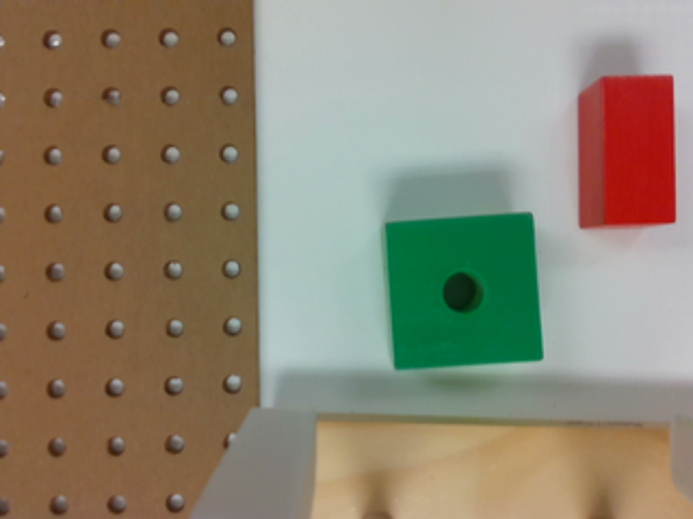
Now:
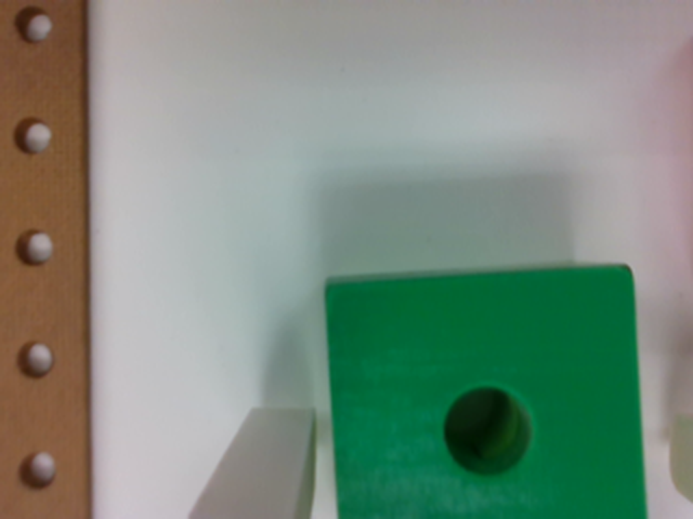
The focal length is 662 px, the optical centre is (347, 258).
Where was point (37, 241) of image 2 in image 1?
[230, 207]
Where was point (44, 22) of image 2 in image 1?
[233, 93]
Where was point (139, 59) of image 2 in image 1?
[282, 113]
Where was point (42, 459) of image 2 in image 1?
[233, 321]
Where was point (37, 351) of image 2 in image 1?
[231, 264]
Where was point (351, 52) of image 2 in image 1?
[392, 107]
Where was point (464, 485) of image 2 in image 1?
[452, 317]
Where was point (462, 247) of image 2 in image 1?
[452, 209]
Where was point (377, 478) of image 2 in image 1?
[411, 314]
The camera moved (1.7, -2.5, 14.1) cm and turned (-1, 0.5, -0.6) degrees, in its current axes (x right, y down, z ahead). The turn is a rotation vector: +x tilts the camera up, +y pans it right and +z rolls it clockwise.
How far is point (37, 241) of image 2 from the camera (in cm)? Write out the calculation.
Match in image 1: (230, 207)
Lens distortion: small
Corrected for the turn = (230, 207) rotated by (1, -0.5, 0.6) degrees = (224, 194)
Disparity in x = 224 - 37 = 187 px
Pixels from centre = 224 - 347 = -123 px
Depth = (focal length * move right - pixels from centre * move ahead) / disparity = (662 * 1.7 - (-123) * 14.1) / 187 = (1125.4 - (-1734.3)) / 187 = 2859.7 / 187 = 15.3 cm
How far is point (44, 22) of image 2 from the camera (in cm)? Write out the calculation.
Match in image 1: (233, 93)
Lens distortion: small
Corrected for the turn = (233, 93) rotated by (1, -0.5, 0.6) degrees = (228, 79)
Disparity in x = 228 - 44 = 184 px
Pixels from centre = 228 - 347 = -119 px
Depth = (focal length * move right - pixels from centre * move ahead) / disparity = (662 * 1.7 - (-119) * 14.1) / 184 = (1125.4 - (-1677.9)) / 184 = 2803.3 / 184 = 15.2 cm
